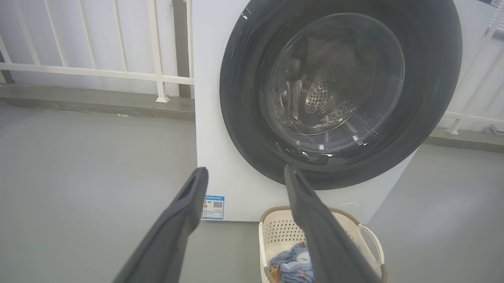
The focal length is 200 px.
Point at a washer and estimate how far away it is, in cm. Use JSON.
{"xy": [326, 74], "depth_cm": 44.3}
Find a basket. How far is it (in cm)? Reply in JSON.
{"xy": [280, 233], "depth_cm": 58.0}
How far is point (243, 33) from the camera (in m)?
0.325
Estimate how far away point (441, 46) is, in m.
0.343
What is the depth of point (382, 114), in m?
0.456
